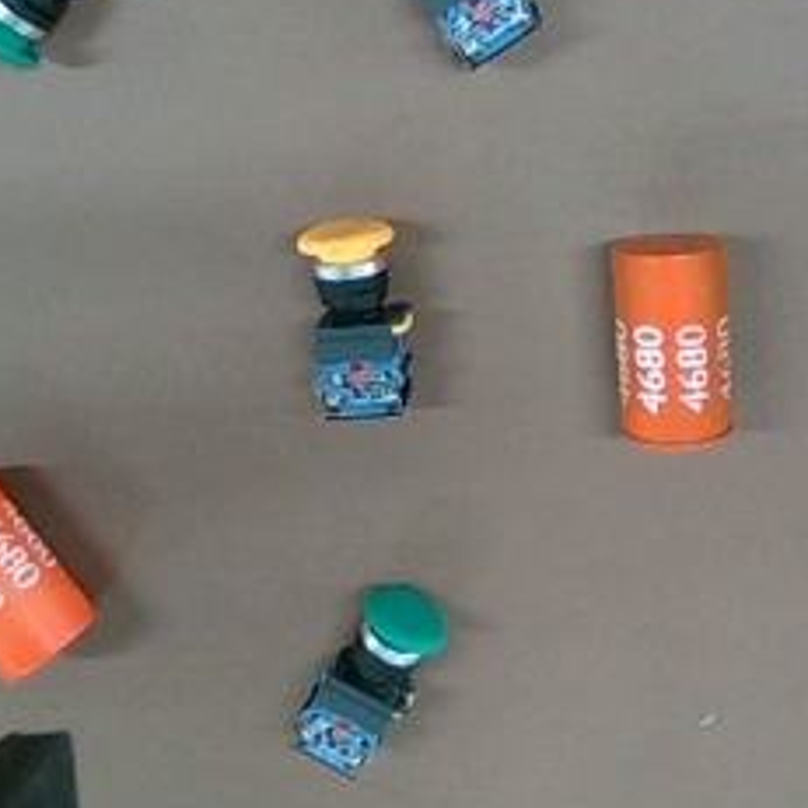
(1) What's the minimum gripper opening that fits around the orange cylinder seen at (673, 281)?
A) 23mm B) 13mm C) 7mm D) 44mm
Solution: D) 44mm
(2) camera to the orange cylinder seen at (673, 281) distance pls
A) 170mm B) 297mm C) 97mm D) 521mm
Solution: D) 521mm
